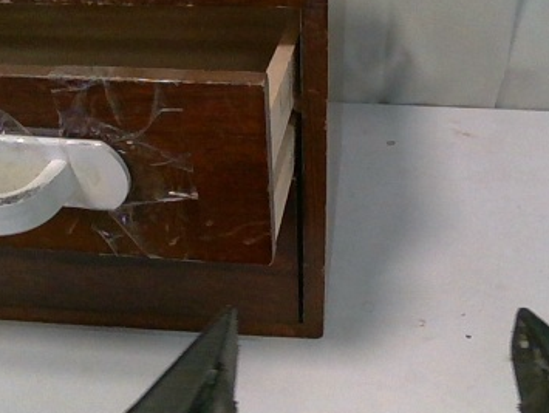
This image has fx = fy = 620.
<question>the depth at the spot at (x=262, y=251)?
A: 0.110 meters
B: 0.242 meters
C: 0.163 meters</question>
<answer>B</answer>
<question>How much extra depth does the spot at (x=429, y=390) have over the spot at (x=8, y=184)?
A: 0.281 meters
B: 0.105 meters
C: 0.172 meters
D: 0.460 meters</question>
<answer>B</answer>
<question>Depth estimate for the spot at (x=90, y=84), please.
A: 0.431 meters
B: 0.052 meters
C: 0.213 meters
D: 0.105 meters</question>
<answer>C</answer>
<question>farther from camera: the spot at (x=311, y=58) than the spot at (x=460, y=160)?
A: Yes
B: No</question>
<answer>B</answer>
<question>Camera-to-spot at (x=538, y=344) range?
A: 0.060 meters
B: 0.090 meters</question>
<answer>B</answer>
